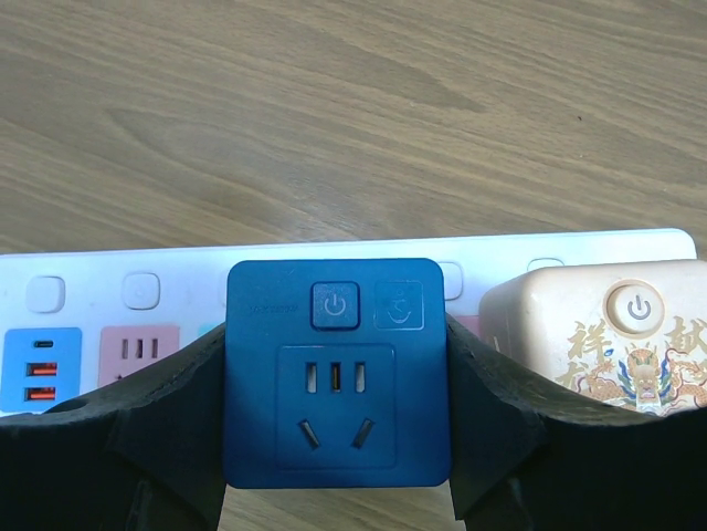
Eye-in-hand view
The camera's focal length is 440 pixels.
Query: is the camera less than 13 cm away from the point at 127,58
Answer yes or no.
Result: No
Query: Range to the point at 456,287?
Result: About 17.7 cm
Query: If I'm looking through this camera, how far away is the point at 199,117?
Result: About 21.1 cm
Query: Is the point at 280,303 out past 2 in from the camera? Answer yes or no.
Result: Yes
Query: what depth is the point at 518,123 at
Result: About 19.9 cm
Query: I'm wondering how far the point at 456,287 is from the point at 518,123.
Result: About 8.5 cm
